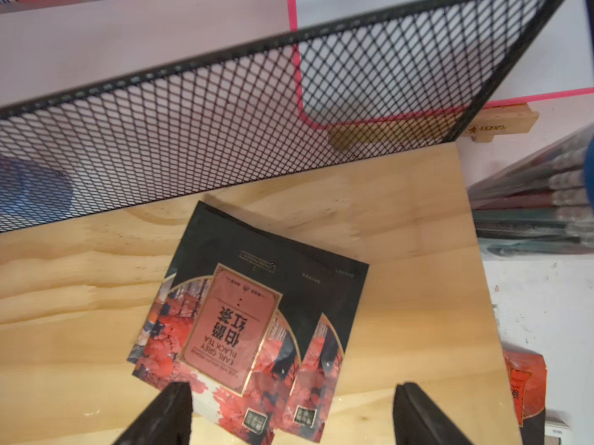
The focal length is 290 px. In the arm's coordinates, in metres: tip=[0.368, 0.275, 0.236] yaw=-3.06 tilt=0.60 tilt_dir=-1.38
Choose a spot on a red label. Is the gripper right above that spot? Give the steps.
Red label: pixel (239, 306)
Where the gripper would land: (309, 357)
Gap right in the image ≈ -0.037 m
Gap up in the image ≈ 0.024 m
Image right, in the arm's axes = (cos(yaw), sin(yaw)) = (cos(-3.06), sin(-3.06)) = (-0.997, -0.082)
Image up, in the arm's axes = (-sin(yaw), cos(yaw)) = (0.082, -0.997)
Move = gap right × image right + gap up × image up = -0.037 × (-0.997, -0.082) + 0.024 × (0.082, -0.997) = (0.039, -0.021) m
New position = tip + move = (0.368, 0.275) + (0.039, -0.021) = (0.407, 0.254) m
Distance to move = √(0.039² + (-0.021)²) = 0.044 m
Lined up (within 0.02 m)? 0.044 ≥ 0.02, so no
